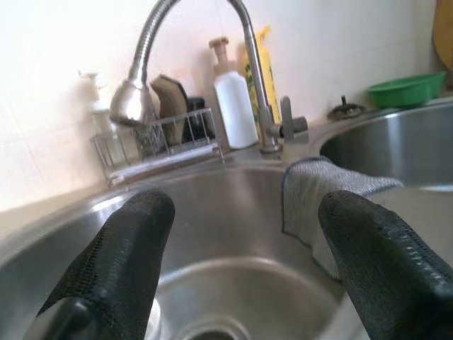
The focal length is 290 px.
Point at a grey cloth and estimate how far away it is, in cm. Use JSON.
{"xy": [310, 178], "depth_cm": 33.1}
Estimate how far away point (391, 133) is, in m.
0.53
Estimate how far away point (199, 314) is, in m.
0.40
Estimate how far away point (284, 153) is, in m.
0.44
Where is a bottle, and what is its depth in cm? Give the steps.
Location: (230, 85)
Endpoints: (218, 38), (245, 146)
Size in pixels = sqrt((245 - 218)**2 + (146 - 38)**2) = 111 px
Actual size ~ 18.3 cm
Distance from the camera = focal length * actual size / size in pixels = 290 * 18.3 / 111 = 47.8 cm
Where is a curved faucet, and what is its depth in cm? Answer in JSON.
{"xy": [131, 108], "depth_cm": 26.3}
